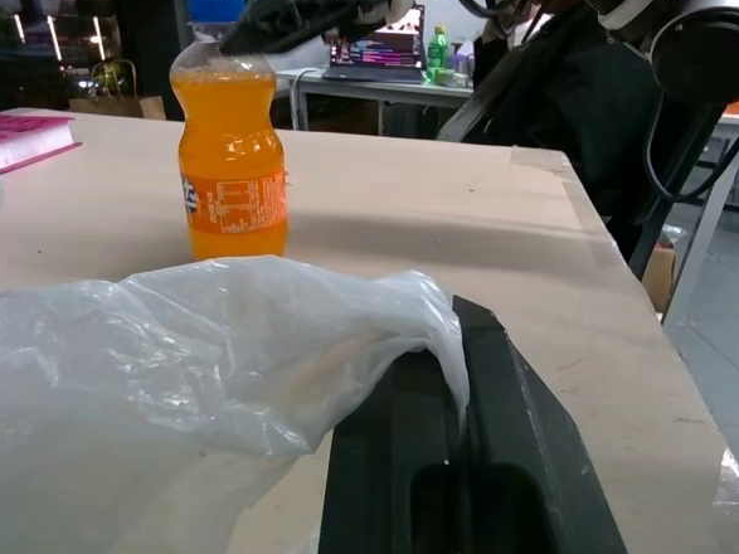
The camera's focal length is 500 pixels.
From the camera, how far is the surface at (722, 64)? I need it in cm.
27.0cm

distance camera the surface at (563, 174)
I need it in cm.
54.7cm

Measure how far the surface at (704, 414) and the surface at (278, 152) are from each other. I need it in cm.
25.7cm

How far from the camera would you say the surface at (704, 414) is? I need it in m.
0.224m

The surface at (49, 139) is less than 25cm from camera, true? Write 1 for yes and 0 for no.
0

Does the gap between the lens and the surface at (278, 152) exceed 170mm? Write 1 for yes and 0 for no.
1

